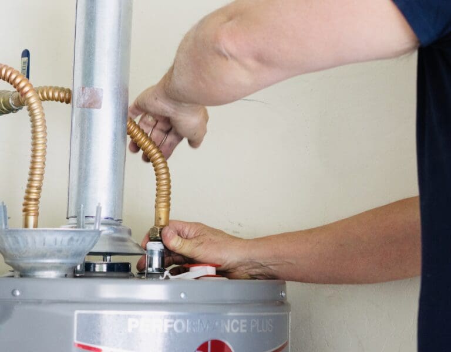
- Width of the blue tool handle greater than 0.1 ft? Yes or no?
- No.
